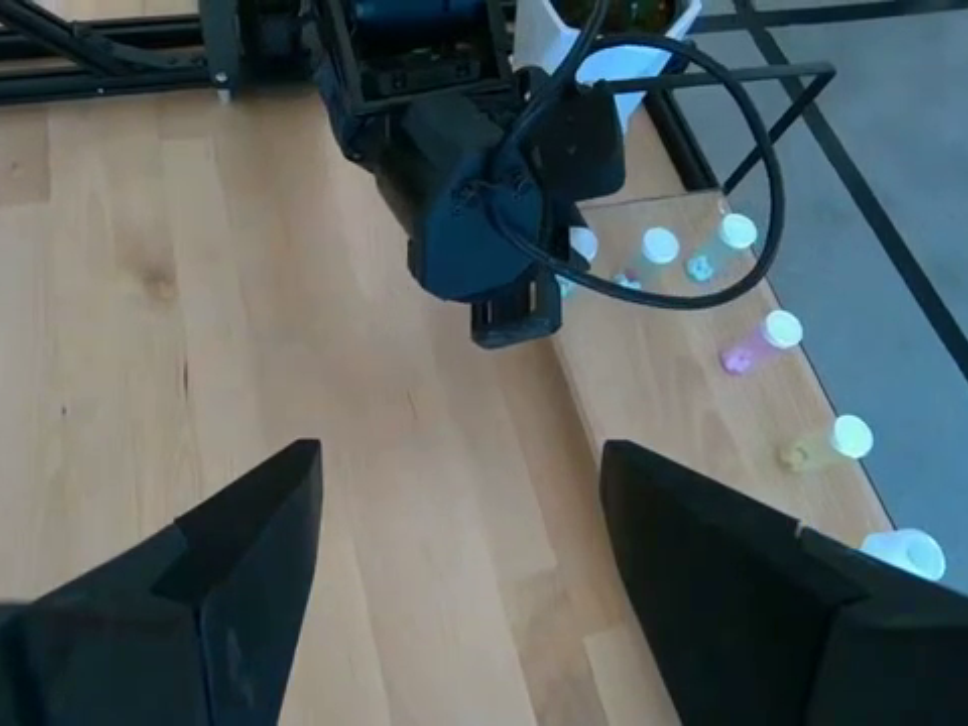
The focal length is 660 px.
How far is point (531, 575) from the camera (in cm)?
46.5
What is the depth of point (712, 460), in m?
0.468
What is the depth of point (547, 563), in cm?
47.0
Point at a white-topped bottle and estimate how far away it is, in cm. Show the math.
Location: (733, 240)
Opposite edges: (691, 278), (750, 219)
Size in the image = √((750 - 691)² + (278 - 219)²) = 83 px
Physical size ≈ 6.4 cm
Depth = focal length · physical size / size in the image = 660 · 6.4 / 83 = 50.9 cm
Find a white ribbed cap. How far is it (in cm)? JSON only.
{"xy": [662, 249], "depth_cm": 46.4}
